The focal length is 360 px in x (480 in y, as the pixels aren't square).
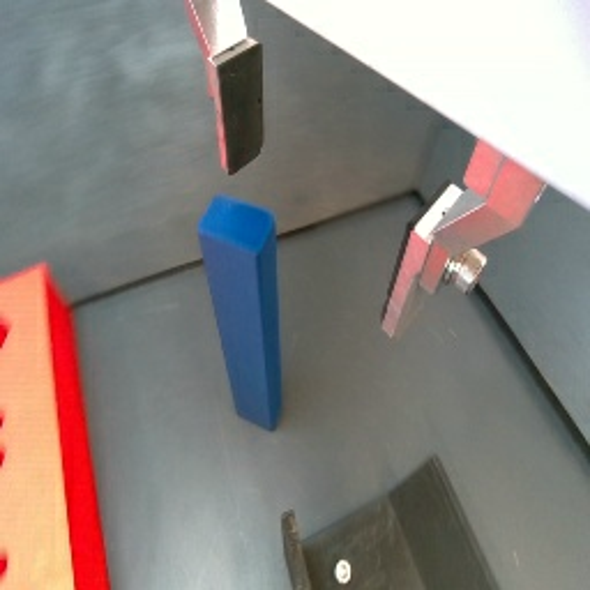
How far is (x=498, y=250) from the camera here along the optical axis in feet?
1.06

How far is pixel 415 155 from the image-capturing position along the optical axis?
0.39 m

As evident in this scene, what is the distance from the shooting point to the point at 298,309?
1.087ft

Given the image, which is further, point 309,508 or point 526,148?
point 309,508

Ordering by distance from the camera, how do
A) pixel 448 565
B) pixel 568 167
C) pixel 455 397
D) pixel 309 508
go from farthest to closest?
pixel 455 397 > pixel 309 508 > pixel 448 565 > pixel 568 167

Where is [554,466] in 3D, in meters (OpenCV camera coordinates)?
(0.195, 0.093, 0.262)

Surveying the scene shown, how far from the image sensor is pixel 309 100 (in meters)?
0.35

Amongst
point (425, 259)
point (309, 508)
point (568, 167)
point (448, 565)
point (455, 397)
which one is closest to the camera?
point (568, 167)

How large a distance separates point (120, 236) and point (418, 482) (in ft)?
0.95

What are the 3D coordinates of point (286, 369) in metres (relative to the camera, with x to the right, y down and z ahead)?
(-0.001, 0.045, 0.303)

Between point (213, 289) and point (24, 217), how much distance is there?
231mm

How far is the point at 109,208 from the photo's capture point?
326mm

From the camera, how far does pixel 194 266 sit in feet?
1.17

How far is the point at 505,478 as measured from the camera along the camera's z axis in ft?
0.85

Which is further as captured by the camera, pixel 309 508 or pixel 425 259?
pixel 309 508

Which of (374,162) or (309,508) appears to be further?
(374,162)

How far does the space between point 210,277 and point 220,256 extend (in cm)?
1.6

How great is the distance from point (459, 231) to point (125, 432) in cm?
26.8

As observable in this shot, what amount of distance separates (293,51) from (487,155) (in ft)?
0.99

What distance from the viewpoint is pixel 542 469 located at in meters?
0.26

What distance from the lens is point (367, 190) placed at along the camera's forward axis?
383 mm

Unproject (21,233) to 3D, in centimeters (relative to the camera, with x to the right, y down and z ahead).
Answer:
(-23.3, -4.2, 31.2)

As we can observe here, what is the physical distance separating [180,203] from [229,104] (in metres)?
0.24
